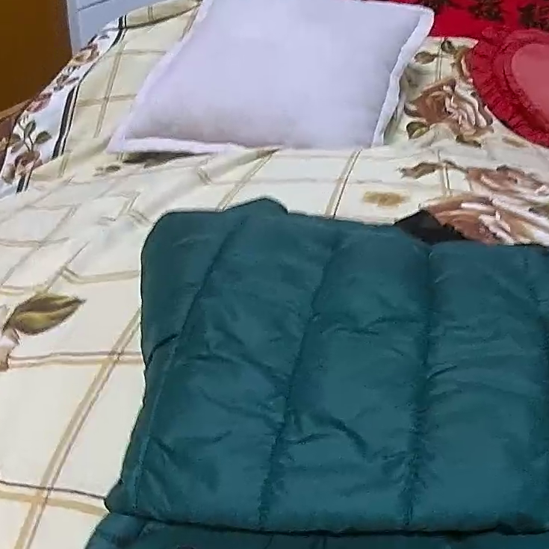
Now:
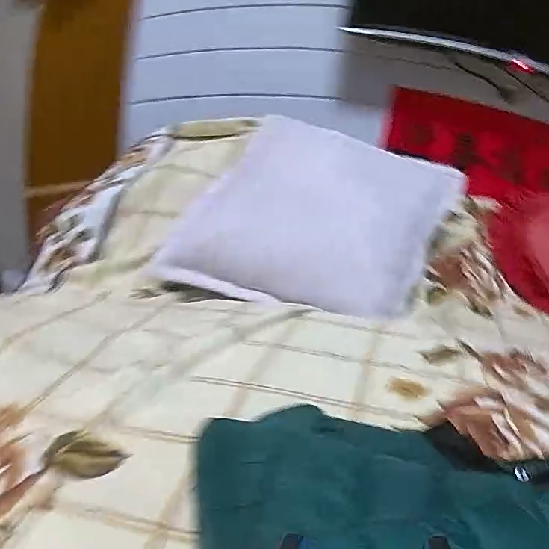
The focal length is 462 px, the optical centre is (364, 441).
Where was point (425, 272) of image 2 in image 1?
[403, 108]
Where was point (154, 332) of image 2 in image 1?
[116, 195]
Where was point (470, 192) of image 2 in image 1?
[444, 33]
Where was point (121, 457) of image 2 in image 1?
[76, 304]
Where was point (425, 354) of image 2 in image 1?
[404, 170]
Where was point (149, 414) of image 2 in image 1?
[106, 260]
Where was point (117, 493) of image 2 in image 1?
[70, 337]
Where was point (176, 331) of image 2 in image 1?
[139, 189]
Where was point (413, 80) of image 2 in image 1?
out of view
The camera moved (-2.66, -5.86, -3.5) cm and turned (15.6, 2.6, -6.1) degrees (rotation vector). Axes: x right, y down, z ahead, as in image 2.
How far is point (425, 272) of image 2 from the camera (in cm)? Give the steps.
Same point in image 1: (403, 108)
Lens distortion: too large to triangulate
Depth by eye ~ 83.9 cm
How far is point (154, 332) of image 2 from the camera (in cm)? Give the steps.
Same point in image 1: (116, 195)
Lens distortion: too large to triangulate
Depth by eye ~ 50.6 cm
